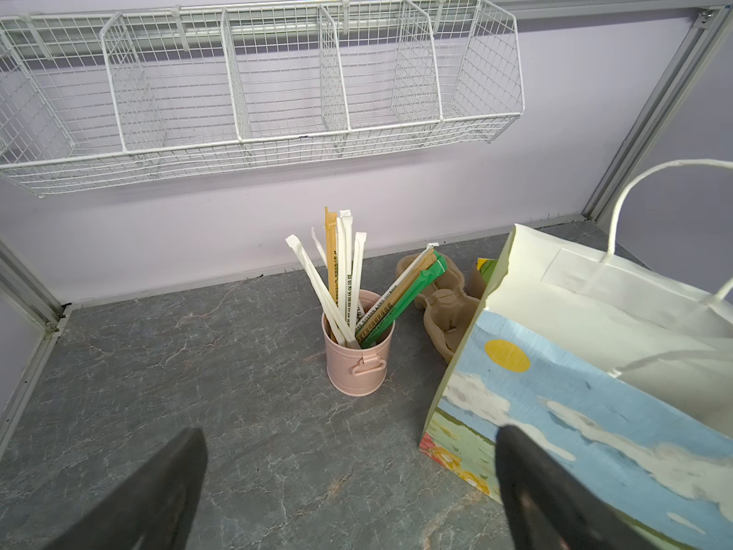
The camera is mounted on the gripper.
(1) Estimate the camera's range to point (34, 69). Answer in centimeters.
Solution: 34 cm.
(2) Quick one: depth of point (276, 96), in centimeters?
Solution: 44 cm.
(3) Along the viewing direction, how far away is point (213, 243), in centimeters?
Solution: 57 cm.
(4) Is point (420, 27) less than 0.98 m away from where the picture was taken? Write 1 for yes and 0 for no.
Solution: 1
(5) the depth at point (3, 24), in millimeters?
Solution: 289 mm.
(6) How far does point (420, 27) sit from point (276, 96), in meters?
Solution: 0.22 m.
